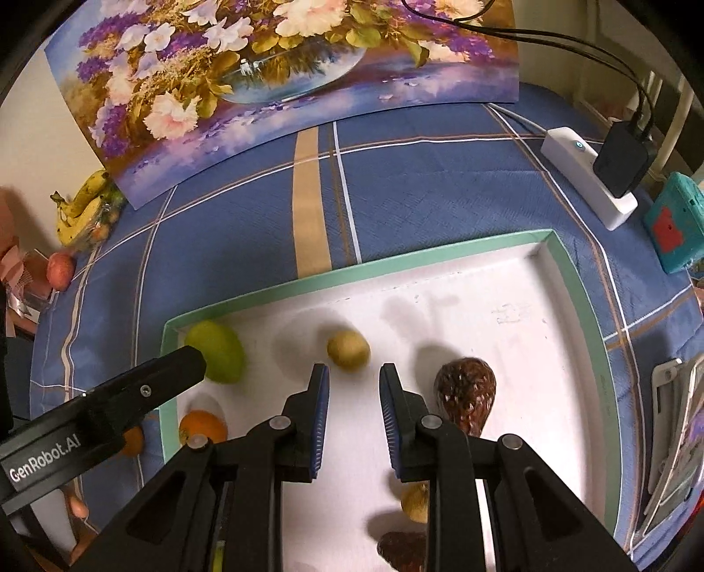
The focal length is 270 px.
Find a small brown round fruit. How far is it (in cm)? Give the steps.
Position in the image: (348, 348)
Endpoints: (336, 333), (361, 366)
Span in the image = √((361 − 336)² + (366 − 333)²) = 41 px
True span ≈ 2.5 cm
Distance = focal length × true span ÷ span in the image = 270 × 2.5 ÷ 41 = 16.5 cm
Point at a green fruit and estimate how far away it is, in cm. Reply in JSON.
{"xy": [218, 344], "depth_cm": 15.1}
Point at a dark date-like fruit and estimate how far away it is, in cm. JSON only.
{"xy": [465, 384], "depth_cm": 11.9}
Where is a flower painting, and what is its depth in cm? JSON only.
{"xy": [236, 96], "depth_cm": 22.1}
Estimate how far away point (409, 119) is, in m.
0.244
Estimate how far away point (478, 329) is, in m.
0.155
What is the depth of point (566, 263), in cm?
13.2
